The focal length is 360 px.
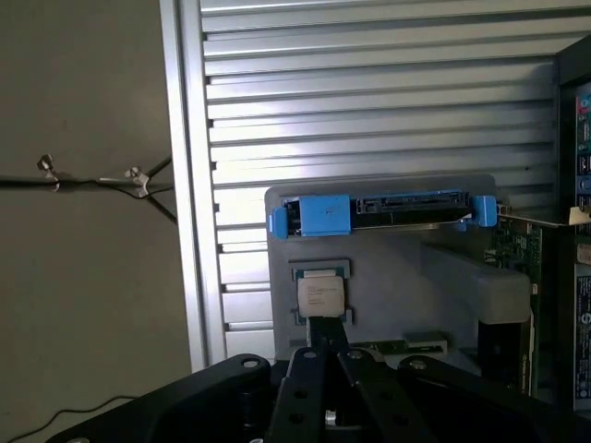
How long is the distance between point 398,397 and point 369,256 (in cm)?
25.6

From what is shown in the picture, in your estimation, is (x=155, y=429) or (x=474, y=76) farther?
(x=474, y=76)

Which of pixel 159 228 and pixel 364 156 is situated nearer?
pixel 364 156

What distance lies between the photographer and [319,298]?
0.324 metres

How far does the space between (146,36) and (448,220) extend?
1.224m

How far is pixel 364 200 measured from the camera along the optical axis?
18.8 cm

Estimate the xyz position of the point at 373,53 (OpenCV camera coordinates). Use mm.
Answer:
(71, -156, 327)

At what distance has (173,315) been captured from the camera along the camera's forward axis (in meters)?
1.181

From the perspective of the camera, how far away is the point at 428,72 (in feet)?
1.076

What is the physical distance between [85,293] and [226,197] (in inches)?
42.52

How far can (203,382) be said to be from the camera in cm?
9.3

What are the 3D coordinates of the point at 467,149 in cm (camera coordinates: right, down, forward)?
(16.0, -7.0, 33.5)

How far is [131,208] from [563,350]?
1140 millimetres

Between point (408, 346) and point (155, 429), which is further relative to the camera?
point (408, 346)

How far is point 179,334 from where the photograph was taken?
1.186m

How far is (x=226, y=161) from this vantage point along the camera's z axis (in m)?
0.339

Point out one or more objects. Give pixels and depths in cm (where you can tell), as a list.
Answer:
- thin cable (66,411)
- blue-framed hard drive (379,213): 18.7 cm
- cpu (320,295): 32.4 cm
- grey holder (388,268): 33.6 cm

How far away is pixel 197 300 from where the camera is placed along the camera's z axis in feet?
1.133
